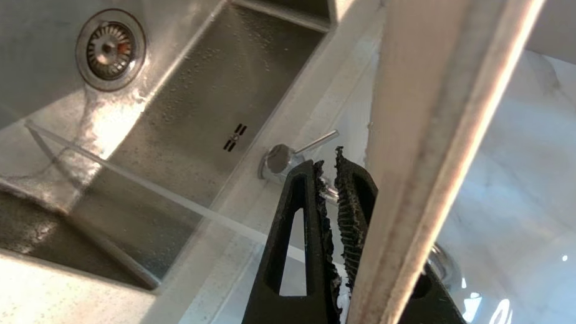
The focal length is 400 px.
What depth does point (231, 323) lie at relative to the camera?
1.973ft

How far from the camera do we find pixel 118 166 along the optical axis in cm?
62.2

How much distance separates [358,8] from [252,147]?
1.070 feet

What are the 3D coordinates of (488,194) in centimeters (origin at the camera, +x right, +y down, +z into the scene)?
(31.5, 5.2, 62.3)

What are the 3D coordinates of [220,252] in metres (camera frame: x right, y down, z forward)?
(-0.106, 0.142, 0.626)

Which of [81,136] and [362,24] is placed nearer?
[81,136]

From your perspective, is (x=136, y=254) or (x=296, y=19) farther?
(x=296, y=19)

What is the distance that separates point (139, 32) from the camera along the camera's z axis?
2.022 ft

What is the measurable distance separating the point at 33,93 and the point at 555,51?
0.810m

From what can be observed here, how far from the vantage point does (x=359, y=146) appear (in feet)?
2.235

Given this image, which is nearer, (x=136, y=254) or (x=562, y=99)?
(x=136, y=254)

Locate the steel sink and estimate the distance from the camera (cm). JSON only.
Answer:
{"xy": [191, 86], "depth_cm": 67.7}

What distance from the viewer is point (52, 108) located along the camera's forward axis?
541 mm

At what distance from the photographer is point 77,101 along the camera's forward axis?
57.1 centimetres

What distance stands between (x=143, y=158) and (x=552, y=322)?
2.106ft

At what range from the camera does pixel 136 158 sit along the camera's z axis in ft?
2.087

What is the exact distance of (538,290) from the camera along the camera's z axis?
0.549 m

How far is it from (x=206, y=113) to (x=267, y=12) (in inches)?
8.52
